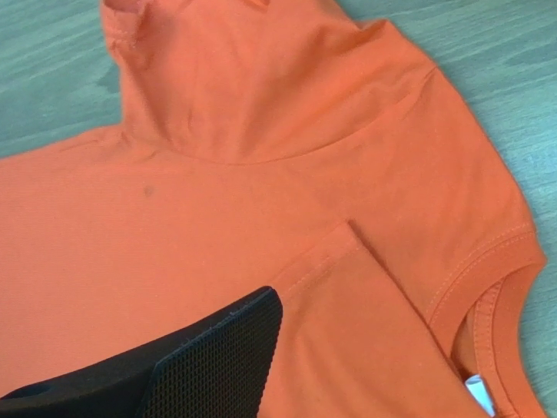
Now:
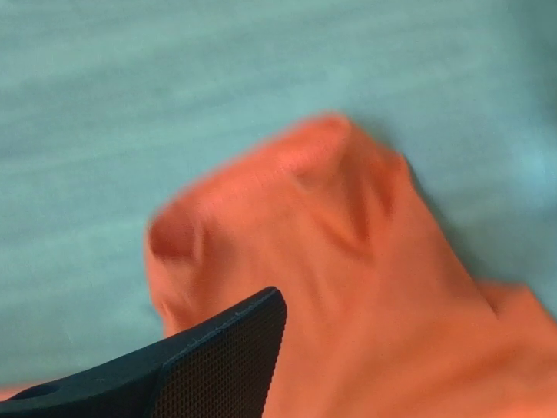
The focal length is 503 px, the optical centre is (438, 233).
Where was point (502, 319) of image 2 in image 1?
[369, 41]
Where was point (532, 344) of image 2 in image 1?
[393, 59]
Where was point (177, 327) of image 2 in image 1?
[130, 87]
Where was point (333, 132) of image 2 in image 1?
out of view
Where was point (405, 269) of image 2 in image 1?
[294, 14]
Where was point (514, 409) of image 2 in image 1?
[386, 114]
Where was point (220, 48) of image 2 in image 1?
out of view
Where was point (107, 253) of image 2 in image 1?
[75, 39]
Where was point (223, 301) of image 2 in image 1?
[163, 63]
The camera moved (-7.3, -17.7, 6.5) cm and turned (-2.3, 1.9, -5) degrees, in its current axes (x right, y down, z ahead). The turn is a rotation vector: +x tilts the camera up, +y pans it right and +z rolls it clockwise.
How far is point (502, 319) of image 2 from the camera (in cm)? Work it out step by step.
Match in image 1: (369, 41)
Lens distortion: small
Corrected for the turn = (369, 41) rotated by (2.3, -1.9, 5) degrees = (369, 10)
Disparity in y = 10 − 319 = -309 px
Pixels from centre = 10 − 233 = -223 px
Depth = (focal length × move down − pixels from centre × move ahead) / disparity = (503 × (-17.7) − (-223) × 6.5) / (-309) = (-8903.1 − (-1449.5)) / (-309) = -7453.6 / (-309) = 24.1 cm
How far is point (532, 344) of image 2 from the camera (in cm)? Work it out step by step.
Match in image 1: (393, 59)
Lens distortion: small
Corrected for the turn = (393, 59) rotated by (2.3, -1.9, 5) degrees = (392, 31)
Disparity in y = 31 − 344 = -313 px
Pixels from centre = 31 − 233 = -202 px
Depth = (focal length × move down − pixels from centre × move ahead) / disparity = (503 × (-17.7) − (-202) × 6.5) / (-313) = (-8903.1 − (-1313)) / (-313) = -7590.1 / (-313) = 24.2 cm
